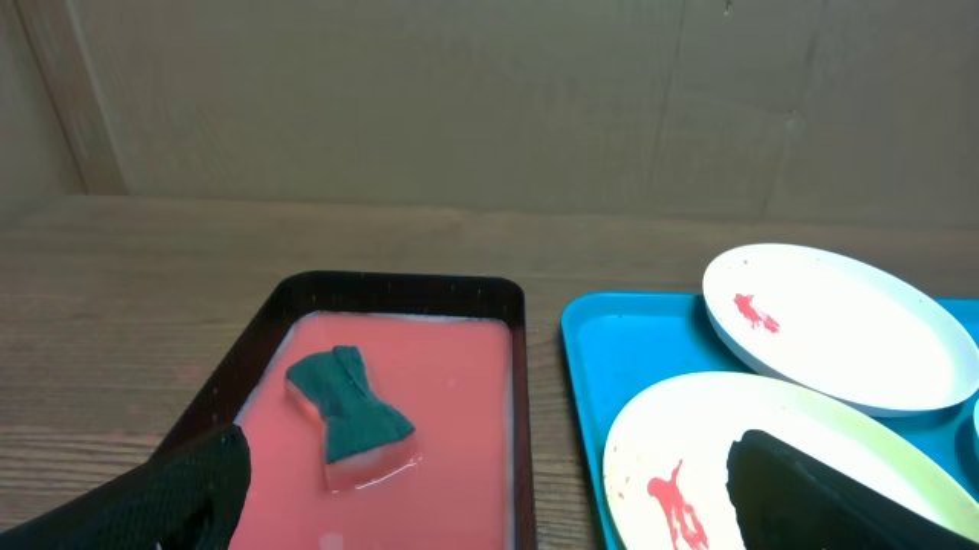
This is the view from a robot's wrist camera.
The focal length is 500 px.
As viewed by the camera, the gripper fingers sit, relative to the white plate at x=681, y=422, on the left.
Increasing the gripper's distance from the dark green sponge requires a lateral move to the right.
